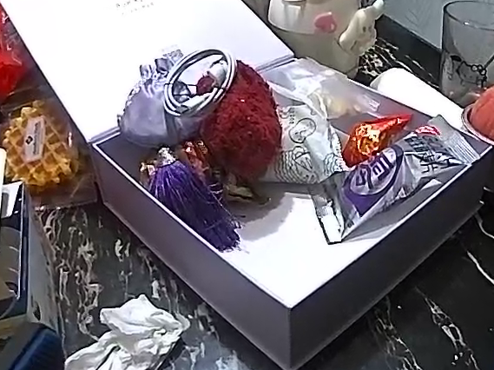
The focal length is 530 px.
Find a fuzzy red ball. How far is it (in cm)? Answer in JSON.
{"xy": [239, 115], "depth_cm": 37.2}
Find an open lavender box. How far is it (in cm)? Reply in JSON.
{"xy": [365, 272], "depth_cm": 31.0}
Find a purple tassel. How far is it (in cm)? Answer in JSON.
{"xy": [191, 194], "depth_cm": 37.9}
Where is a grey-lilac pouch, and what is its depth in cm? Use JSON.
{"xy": [148, 110], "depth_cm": 39.2}
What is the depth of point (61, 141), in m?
0.420
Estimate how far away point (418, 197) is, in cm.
40.2
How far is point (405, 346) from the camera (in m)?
0.311
